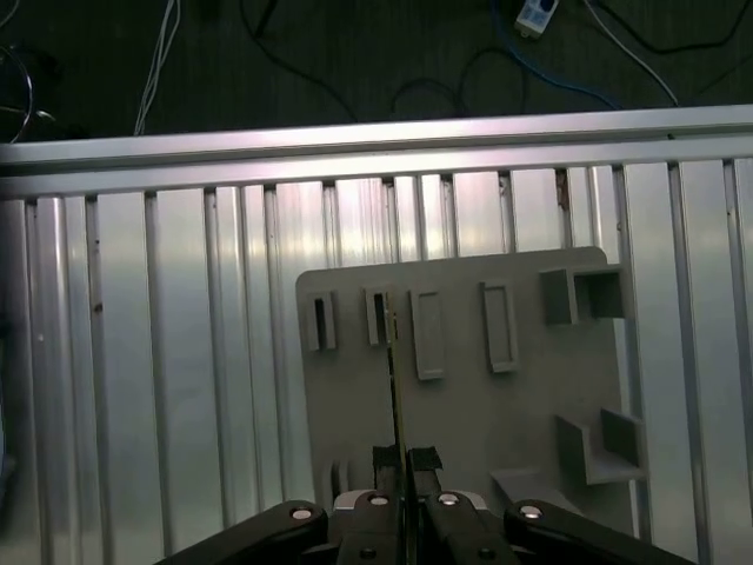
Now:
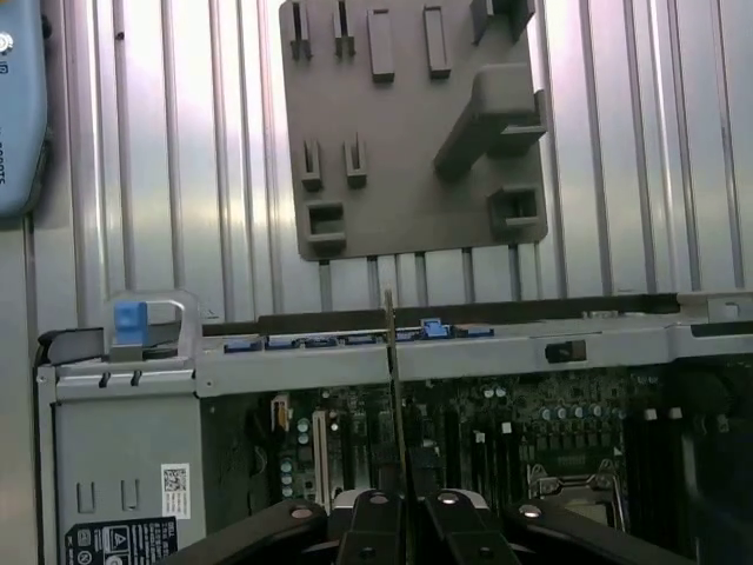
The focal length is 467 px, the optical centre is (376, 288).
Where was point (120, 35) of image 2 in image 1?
[98, 308]
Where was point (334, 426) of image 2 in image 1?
out of view
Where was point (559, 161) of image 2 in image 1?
[649, 470]
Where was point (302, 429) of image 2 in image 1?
out of view
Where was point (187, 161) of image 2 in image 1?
[182, 473]
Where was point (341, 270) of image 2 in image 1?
out of view
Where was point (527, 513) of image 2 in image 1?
on the gripper
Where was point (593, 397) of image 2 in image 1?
out of view
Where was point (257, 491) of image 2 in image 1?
out of view
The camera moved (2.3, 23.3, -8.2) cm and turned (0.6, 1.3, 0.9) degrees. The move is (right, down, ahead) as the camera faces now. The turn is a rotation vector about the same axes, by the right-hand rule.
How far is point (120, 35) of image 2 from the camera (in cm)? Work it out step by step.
In image 1: (98, 308)
Lens distortion: small
Corrected for the turn = (98, 308) rotated by (-0.6, -1.3, -0.9) degrees = (84, 318)
Disparity in y = 318 - 35 = 283 px
Pixels from centre = 318 - 288 = 30 px
Depth = (focal length × move down - pixels from centre × move ahead) / disparity = (467 × 23.3 - 30 × (-8.2)) / 283 = (10881.1 - (-246)) / 283 = 11127.1 / 283 = 39.3 cm
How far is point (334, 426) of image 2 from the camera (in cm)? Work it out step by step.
In image 1: out of view, so can't triangulate
Depth ≈ 35.2 cm
